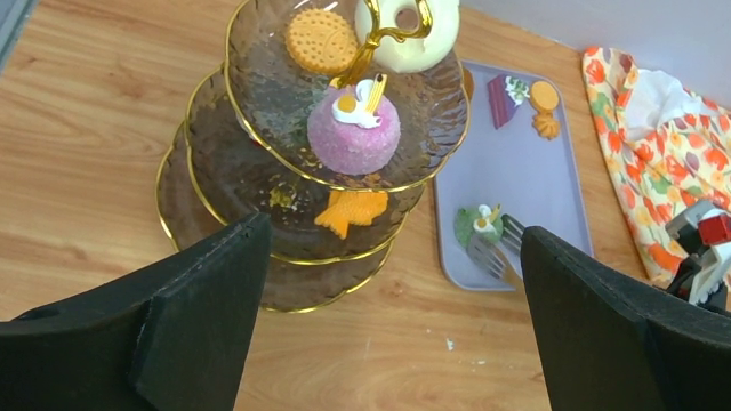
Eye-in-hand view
| fingertip plane to the orange biscuit located at column 319, row 38 | 18.9 cm |
| the small pink pastry located at column 353, row 135 side relative to gripper (left/right) | left |
| remaining fingertip advance to the small pink pastry located at column 353, row 135 | 11.4 cm |
| the orange biscuit located at column 319, row 38 L/R of the fingertips | left |
